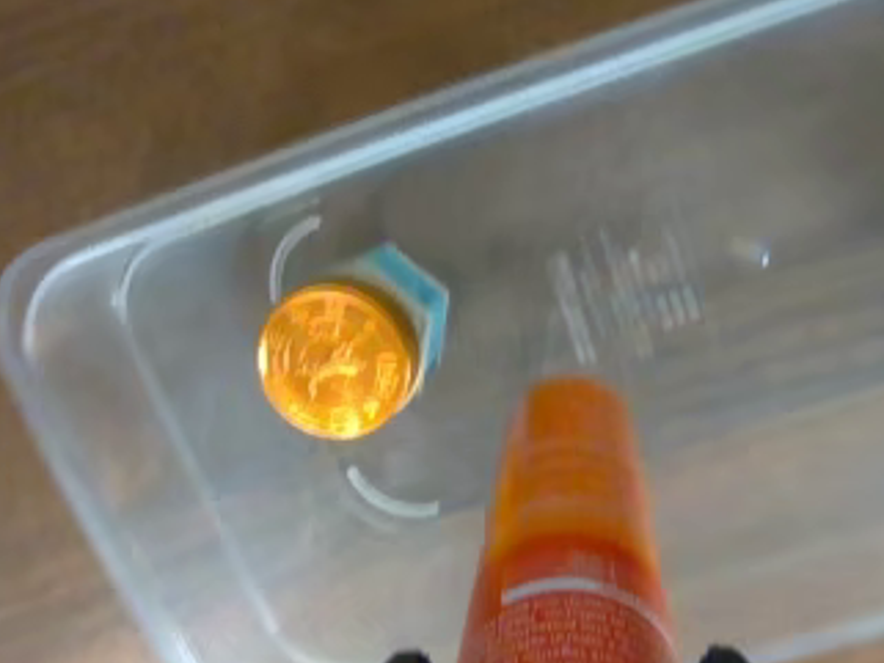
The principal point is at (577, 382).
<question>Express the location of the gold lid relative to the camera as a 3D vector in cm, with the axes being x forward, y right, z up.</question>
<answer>[21.7, -5.8, 0.6]</answer>
